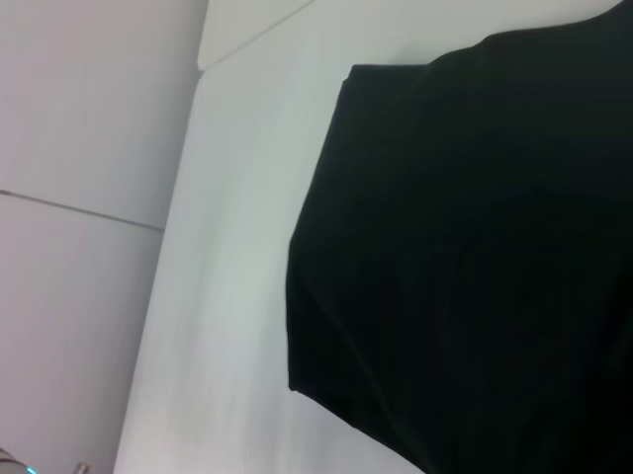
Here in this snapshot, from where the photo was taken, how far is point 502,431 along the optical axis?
28.4 centimetres

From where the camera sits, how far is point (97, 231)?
0.788 metres

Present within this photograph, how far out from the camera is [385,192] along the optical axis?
397 mm

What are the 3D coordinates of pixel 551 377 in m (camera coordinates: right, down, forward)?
(0.102, 0.062, 0.269)

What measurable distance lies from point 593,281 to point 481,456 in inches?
3.94

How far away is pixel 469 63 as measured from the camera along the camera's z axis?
1.174 feet

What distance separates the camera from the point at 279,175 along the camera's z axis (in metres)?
0.533

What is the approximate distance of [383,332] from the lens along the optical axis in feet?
1.212

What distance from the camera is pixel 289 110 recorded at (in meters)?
0.544

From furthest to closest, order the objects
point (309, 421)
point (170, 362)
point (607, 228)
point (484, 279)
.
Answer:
point (170, 362) → point (309, 421) → point (484, 279) → point (607, 228)

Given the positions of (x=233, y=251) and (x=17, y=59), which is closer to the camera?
(x=233, y=251)

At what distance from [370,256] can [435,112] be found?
10.1 centimetres

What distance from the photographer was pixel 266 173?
1.823ft

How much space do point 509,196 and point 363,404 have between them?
6.17 inches

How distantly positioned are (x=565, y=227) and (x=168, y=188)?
65.2cm

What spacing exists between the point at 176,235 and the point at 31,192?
0.187 metres

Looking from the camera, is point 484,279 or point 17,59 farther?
point 17,59

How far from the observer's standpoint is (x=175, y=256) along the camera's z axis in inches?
28.23

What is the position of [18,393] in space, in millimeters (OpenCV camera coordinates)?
(-373, 191, 743)

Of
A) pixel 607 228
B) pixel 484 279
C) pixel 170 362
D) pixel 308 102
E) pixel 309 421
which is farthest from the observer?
pixel 170 362

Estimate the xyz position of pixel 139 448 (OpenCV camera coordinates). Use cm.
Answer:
(-20.3, 23.5, 67.4)

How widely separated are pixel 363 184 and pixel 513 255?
0.143 meters

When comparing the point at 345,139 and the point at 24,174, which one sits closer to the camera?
the point at 345,139
